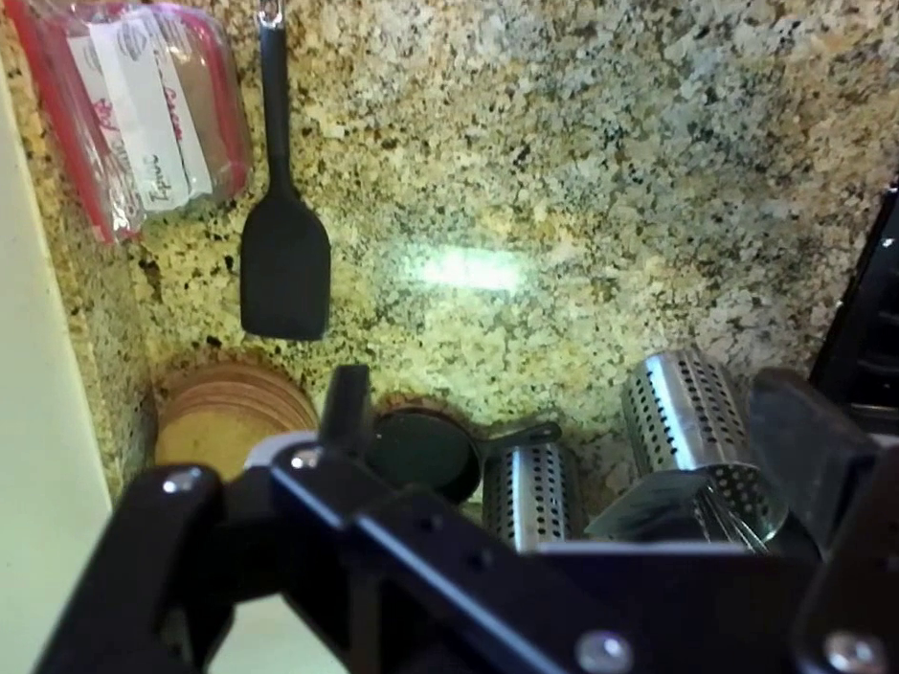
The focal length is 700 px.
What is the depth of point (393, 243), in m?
0.715
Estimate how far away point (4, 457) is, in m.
0.615
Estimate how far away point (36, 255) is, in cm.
63.8
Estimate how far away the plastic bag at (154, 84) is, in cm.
57.6
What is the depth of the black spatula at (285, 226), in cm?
72.1
